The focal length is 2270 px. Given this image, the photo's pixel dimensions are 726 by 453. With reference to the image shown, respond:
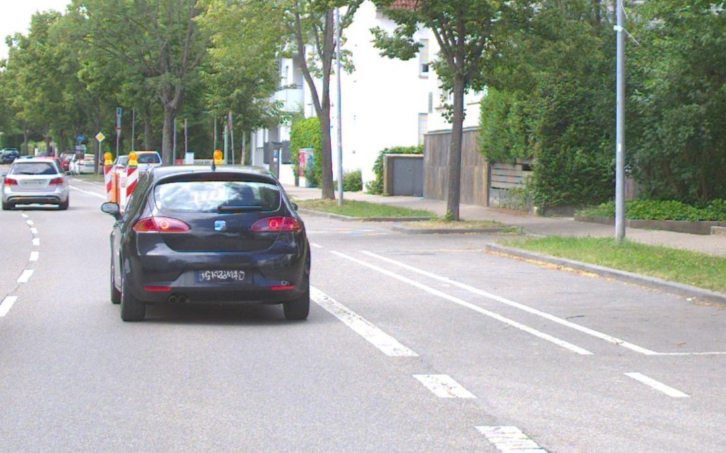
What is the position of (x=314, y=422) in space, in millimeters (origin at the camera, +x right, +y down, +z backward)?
(-282, 1135, -13275)

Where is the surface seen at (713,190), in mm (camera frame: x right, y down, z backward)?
(6888, -710, -44648)

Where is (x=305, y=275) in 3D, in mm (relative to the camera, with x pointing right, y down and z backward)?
(-502, 420, -19779)

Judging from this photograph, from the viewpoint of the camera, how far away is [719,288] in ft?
81.3

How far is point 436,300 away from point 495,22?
19386 mm

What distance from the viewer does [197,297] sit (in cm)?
1950

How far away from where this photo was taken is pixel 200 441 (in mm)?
12375

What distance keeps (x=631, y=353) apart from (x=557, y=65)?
2707 cm

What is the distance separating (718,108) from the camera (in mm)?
40145

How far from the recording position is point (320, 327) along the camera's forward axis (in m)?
20.1

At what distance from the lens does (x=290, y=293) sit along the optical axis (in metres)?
19.8

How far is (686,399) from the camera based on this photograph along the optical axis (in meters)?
14.5

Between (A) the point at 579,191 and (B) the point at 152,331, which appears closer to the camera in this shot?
(B) the point at 152,331

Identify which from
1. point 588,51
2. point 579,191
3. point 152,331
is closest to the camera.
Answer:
point 152,331

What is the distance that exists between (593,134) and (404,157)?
91.4ft

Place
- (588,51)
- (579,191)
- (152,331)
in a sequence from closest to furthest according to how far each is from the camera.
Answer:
(152,331) → (588,51) → (579,191)

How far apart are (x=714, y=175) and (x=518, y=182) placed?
13.5 meters

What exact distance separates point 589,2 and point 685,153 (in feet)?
29.4

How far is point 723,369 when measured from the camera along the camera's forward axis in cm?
1647

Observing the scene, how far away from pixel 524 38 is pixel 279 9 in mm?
18538

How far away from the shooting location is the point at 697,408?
14114 millimetres

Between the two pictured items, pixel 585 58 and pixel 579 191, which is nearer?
pixel 585 58
